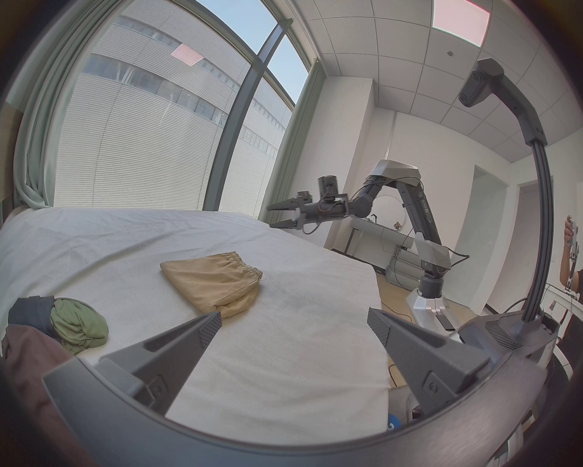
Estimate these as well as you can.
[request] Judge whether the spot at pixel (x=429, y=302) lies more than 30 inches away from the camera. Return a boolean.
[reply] false
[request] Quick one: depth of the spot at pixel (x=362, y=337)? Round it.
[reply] 15 inches
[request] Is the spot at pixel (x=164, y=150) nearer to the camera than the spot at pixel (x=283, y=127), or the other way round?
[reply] the spot at pixel (x=164, y=150)
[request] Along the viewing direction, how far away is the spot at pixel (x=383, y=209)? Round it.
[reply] 96 inches
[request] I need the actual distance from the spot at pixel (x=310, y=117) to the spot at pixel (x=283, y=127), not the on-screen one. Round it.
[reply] 20 inches
